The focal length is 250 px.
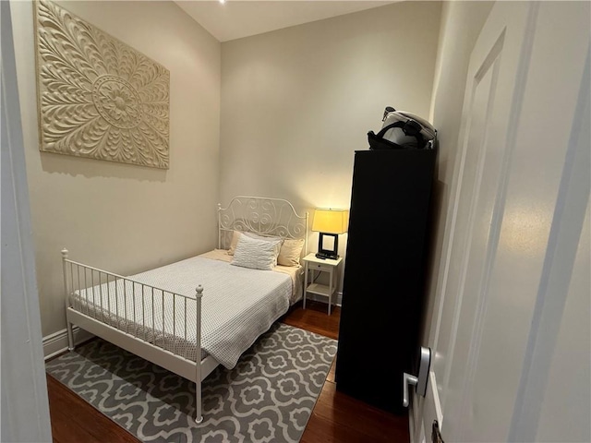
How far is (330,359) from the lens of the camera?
7.27 ft

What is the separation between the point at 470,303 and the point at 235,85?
3.88 metres

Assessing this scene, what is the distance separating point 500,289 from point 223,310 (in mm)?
1898

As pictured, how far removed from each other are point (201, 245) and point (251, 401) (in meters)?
2.29

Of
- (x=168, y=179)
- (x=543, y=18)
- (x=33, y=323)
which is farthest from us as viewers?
(x=168, y=179)

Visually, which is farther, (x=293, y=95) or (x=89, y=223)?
(x=293, y=95)

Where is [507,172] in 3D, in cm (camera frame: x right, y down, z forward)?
(34, -8, 40)

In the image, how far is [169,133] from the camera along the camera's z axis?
2.92 m

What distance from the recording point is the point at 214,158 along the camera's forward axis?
3.67 meters

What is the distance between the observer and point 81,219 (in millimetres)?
2199

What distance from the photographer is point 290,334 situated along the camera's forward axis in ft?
8.39

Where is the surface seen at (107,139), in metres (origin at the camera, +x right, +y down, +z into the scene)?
(-1.74, -0.76, 2.29)

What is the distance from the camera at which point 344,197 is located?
3.04 meters

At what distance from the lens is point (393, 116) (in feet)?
5.52

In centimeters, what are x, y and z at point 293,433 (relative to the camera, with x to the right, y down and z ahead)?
(-1, 131, 154)

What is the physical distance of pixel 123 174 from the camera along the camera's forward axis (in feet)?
8.14

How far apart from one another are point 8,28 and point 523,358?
2.88 feet

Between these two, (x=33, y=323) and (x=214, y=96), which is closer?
(x=33, y=323)

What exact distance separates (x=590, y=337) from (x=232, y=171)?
378cm

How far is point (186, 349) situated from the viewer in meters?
1.58

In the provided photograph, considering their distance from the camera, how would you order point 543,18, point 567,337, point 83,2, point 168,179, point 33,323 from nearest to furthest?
point 567,337
point 543,18
point 33,323
point 83,2
point 168,179

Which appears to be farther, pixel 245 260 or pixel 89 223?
pixel 245 260

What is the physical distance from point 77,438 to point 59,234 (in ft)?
4.89
